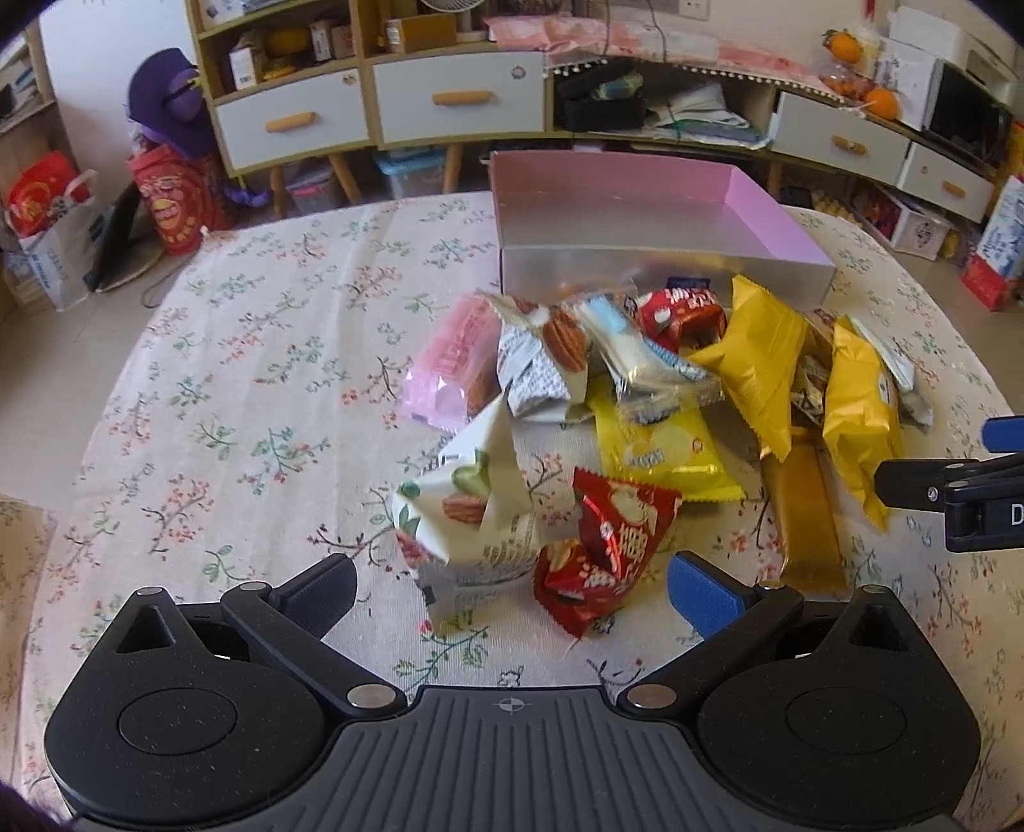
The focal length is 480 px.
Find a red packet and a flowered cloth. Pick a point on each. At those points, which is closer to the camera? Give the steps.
Red packet: at (581, 579), depth: about 17.3 cm
Flowered cloth: at (250, 446), depth: about 25.1 cm
Depths: 17.3 < 25.1
Closer: red packet
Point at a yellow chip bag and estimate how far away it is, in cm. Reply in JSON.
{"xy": [862, 400], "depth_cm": 20.0}
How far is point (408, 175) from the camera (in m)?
1.01
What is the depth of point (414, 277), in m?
0.34
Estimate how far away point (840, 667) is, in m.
0.06
